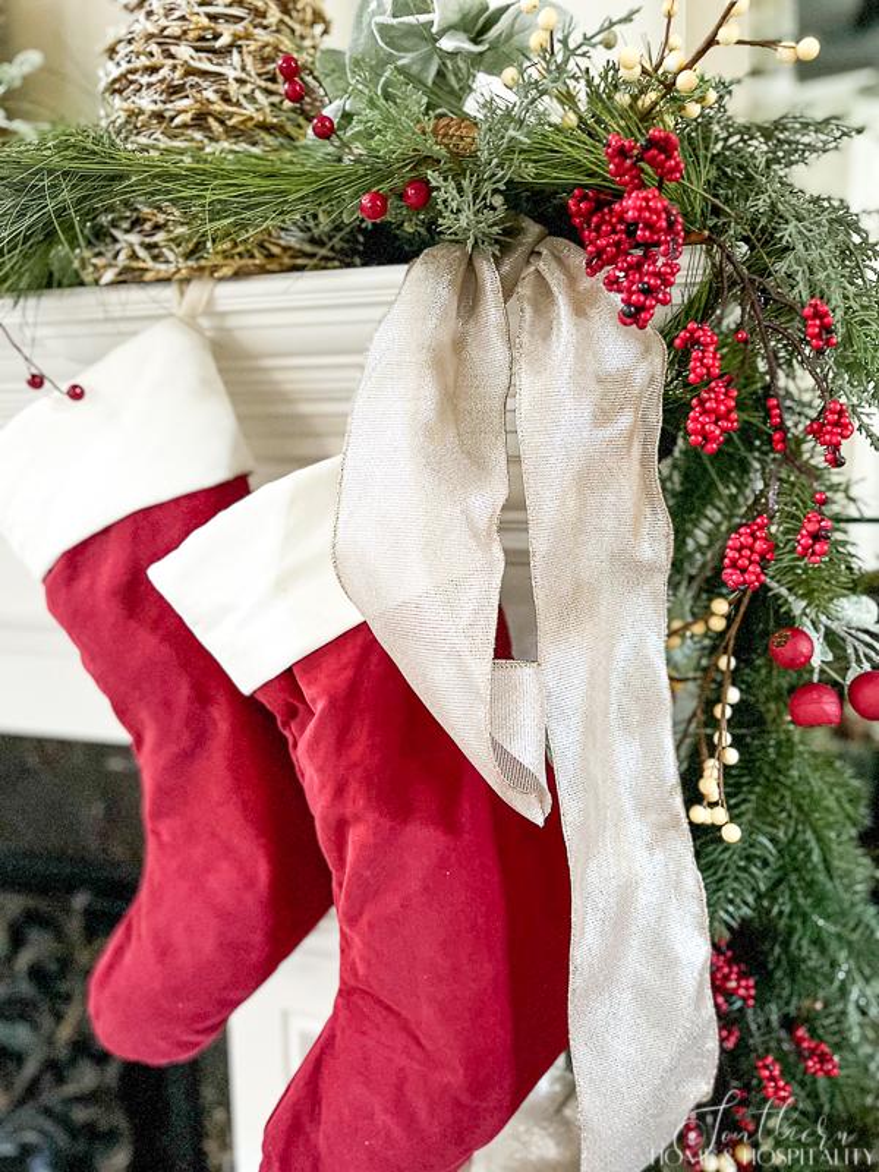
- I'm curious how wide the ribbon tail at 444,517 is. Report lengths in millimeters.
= 93
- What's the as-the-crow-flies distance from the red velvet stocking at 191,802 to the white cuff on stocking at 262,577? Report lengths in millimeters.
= 189
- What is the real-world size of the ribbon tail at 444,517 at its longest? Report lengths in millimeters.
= 313
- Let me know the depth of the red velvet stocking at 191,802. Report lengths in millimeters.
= 1023
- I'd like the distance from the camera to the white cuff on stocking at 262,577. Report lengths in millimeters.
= 934
